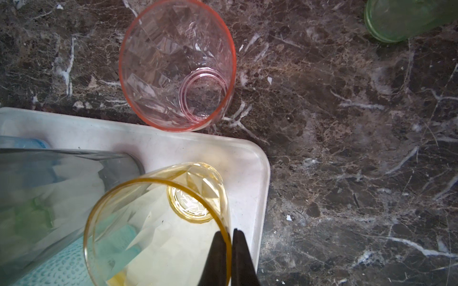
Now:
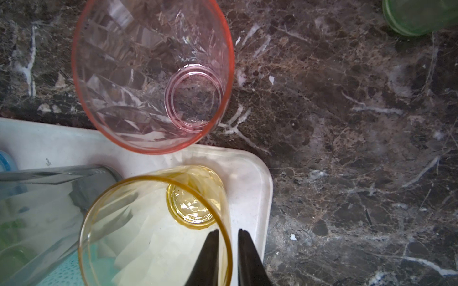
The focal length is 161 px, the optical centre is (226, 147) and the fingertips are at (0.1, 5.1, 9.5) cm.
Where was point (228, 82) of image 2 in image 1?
[231, 80]
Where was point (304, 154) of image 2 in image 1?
[298, 144]
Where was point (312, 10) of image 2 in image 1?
[304, 21]
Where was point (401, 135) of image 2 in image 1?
[384, 128]
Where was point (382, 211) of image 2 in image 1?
[368, 195]
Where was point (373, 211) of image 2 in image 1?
[360, 196]
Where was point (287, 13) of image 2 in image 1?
[282, 24]
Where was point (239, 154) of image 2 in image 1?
[241, 142]
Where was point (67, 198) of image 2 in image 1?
[97, 175]
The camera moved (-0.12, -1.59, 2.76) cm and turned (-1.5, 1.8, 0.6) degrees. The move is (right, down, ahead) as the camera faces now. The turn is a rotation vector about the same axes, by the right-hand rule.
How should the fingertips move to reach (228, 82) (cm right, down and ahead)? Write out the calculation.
In image 1: (231, 80)
Lens distortion: small
Corrected for the turn = (231, 80) rotated by (1.5, -1.8, -0.6) degrees = (225, 75)
Disparity in y = 75 - 82 = -7 px, too small to triangulate
Depth ≈ 7.9 cm
Right of the camera ≈ 0.1 cm
Down from the camera ≈ -3.0 cm
Offset = (right, down, depth) - fingertips = (0.1, -3.0, 7.9) - (0.1, 5.1, 9.5) = (0.0, -8.1, -1.6) cm
Would closing now pinch that exact spot? no
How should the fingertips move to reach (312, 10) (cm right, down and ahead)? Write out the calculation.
In image 1: (304, 21)
Lens distortion: small
Corrected for the turn = (304, 21) rotated by (1.5, -1.8, -0.6) degrees = (298, 15)
Disparity in x = 298 - 312 = -14 px
Pixels from centre = 298 - 226 = 72 px
Depth = (focal length · move right - pixels from centre · move ahead) / disparity = (161 · (-0.12) - 72 · 2.76) / (-14) = (-19.32 - 198.72) / (-14) = -218.04 / (-14) = 15.6 cm
Right of the camera ≈ 8.3 cm
Down from the camera ≈ -12.4 cm
Offset = (right, down, depth) - fingertips = (8.3, -12.4, 15.6) - (0.1, 5.1, 9.5) = (8.2, -17.5, 6.1) cm
Would closing now pinch that exact spot? no
